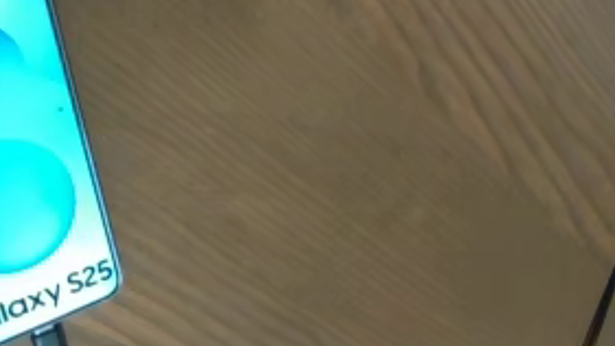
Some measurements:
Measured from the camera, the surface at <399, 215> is 39.5 cm away.
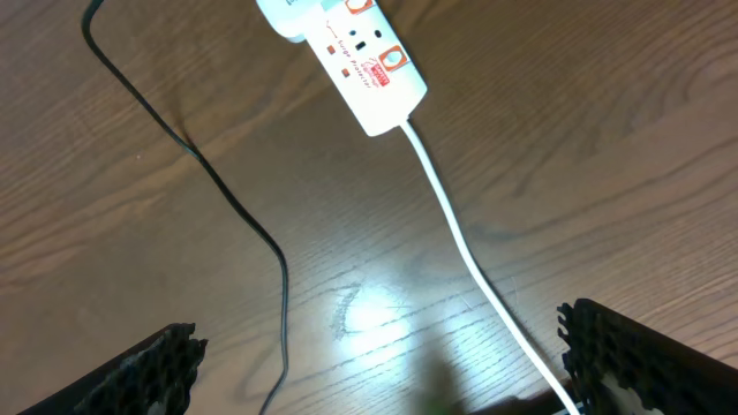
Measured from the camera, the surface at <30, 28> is 34.5 cm away.
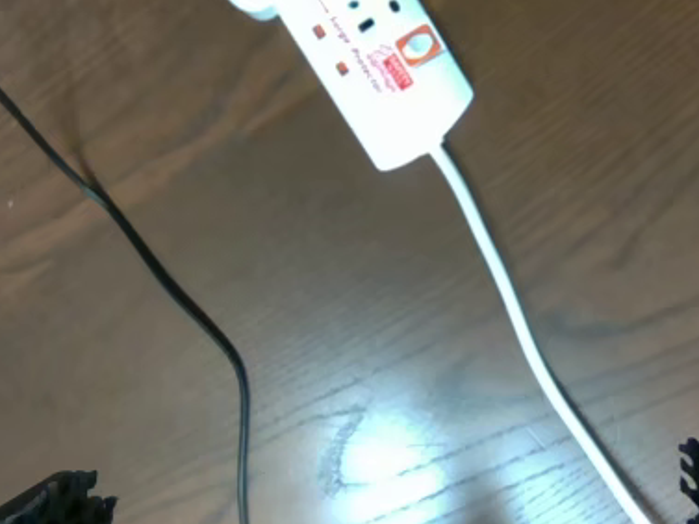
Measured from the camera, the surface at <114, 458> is 39.5 cm away.
